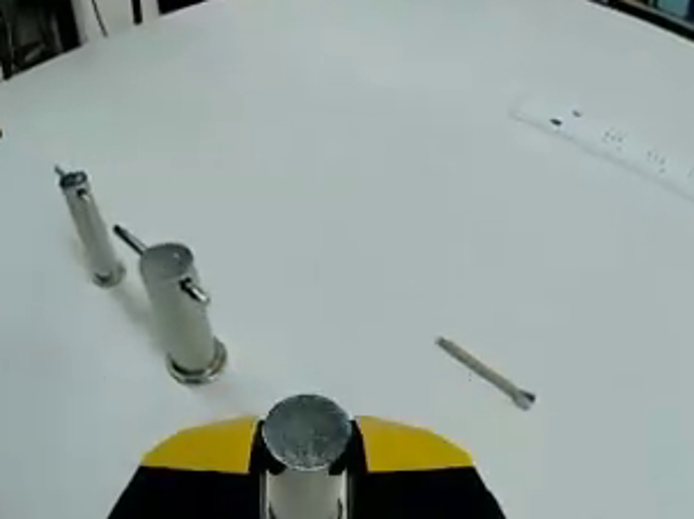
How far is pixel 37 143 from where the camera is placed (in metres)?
0.316

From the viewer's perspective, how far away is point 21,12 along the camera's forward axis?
70.54 inches

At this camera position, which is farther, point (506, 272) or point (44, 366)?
point (506, 272)

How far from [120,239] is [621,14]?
91.5 centimetres

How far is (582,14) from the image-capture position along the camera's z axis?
66.5 centimetres

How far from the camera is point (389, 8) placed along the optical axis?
1.897 feet

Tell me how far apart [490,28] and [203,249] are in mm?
483

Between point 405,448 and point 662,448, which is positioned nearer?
point 405,448

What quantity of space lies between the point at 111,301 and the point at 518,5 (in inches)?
28.06

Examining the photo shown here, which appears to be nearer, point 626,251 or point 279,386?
point 279,386

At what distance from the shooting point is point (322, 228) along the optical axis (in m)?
0.268

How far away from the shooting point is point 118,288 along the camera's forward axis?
22.6 centimetres

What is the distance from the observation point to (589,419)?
19.1cm

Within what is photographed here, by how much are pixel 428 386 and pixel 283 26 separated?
0.454 metres

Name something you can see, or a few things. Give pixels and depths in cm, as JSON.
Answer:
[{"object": "cotter pin", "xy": [488, 375], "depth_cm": 20.5}]

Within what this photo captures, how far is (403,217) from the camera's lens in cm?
27.8

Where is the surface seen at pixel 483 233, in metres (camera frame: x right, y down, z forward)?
(0.079, -0.014, 0.273)

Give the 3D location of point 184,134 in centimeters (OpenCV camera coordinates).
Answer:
(-11.6, -9.0, 33.1)
